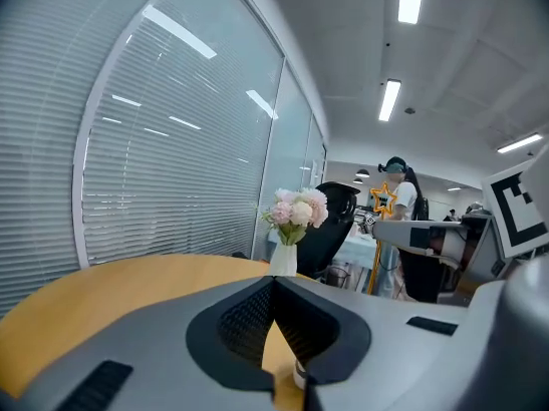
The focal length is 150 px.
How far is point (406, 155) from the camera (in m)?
3.327
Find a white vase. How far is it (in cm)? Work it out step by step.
Location: (284, 258)
Edges: (270, 258), (297, 260)
Size in the image = √((297 − 270)² + (260 − 258)²) = 27 px
Actual size ≈ 6.2 cm
Depth = focal length × actual size / size in the image = 150 × 6.2 / 27 = 34.4 cm
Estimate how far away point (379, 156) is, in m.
3.611
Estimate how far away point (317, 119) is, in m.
2.496
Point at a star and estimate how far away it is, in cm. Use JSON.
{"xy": [384, 211], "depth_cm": 18.4}
